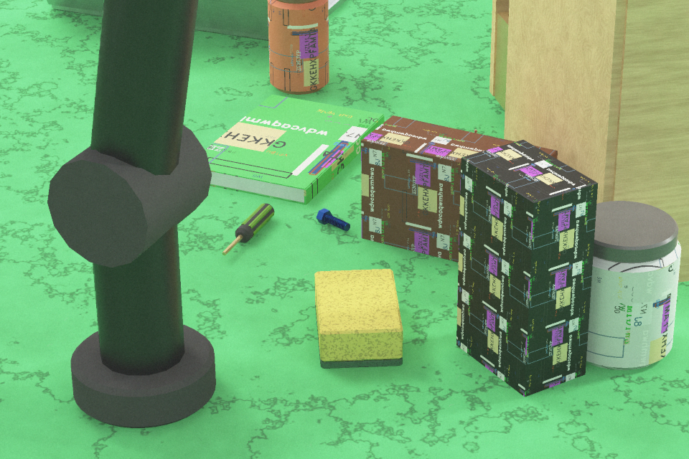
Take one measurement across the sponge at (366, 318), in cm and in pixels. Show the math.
Actual span ≈ 6.7 cm
Edges: (316, 320), (399, 317)
Span in the image = √((399 − 316)² + (320 − 317)²) = 83 px
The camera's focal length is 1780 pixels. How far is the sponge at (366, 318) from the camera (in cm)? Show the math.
Depth = focal length × actual span ÷ span in the image = 1780 × 6.7 ÷ 83 = 143.7 cm
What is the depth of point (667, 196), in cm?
151.2
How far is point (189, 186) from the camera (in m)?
1.318
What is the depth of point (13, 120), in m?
1.871
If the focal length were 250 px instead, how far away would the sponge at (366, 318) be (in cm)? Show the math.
Depth = focal length × actual span ÷ span in the image = 250 × 6.7 ÷ 83 = 20.2 cm
